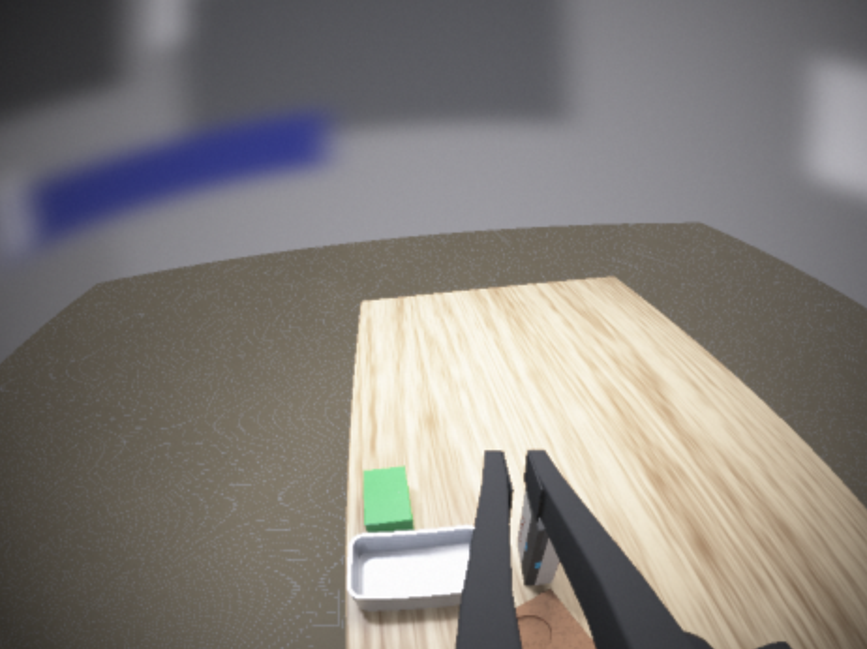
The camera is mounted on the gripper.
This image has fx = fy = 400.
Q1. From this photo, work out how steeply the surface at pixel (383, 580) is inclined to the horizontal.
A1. 0°

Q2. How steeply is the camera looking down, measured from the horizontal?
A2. 29°

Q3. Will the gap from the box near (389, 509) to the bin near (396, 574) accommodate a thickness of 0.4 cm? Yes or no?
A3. Yes

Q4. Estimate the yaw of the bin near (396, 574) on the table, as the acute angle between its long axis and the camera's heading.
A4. 88°

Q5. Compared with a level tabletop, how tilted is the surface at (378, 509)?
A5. 0°

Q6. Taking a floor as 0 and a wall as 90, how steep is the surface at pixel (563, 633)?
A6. 0°

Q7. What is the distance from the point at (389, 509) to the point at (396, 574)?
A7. 6.3 cm

